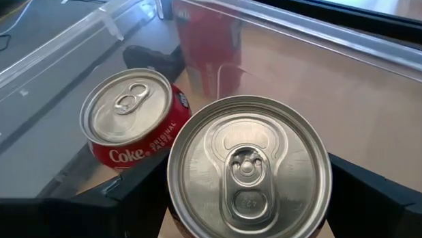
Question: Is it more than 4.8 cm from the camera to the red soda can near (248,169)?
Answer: Yes.

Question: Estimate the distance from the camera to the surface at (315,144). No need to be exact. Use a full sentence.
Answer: The distance from the camera to the surface at (315,144) comes out to 8 cm.

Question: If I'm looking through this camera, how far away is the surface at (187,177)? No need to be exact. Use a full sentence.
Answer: Relative to the camera, the surface at (187,177) sits at a depth of 9 cm.

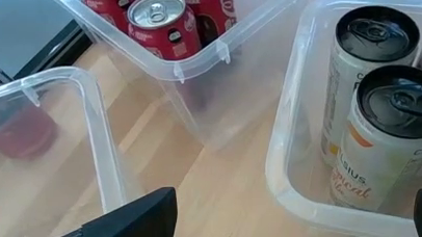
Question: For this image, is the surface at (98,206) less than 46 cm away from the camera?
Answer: Yes.

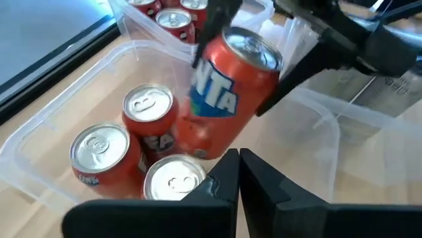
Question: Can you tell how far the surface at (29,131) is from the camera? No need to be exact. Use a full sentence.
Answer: The z-distance from the camera to the surface at (29,131) is 20 cm.

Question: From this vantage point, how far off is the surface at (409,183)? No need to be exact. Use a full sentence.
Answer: The camera sees the surface at (409,183) at a depth of 35 cm.

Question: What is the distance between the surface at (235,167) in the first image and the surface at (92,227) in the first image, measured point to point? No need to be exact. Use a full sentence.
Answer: The distance of the surface at (235,167) in the first image from the surface at (92,227) in the first image is about 5 cm.

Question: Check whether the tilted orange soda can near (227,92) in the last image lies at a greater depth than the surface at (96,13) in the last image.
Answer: No.

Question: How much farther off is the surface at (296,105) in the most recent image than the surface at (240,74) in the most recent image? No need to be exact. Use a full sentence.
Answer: With the surface at (240,74) in the most recent image set to zero depth, the surface at (296,105) in the most recent image sits at 9 cm.

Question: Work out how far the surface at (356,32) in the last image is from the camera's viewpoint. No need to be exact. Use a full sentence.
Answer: From the lens, the surface at (356,32) in the last image is about 15 cm away.

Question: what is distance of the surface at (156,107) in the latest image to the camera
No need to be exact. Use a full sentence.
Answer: The surface at (156,107) in the latest image is at a depth of 24 cm.

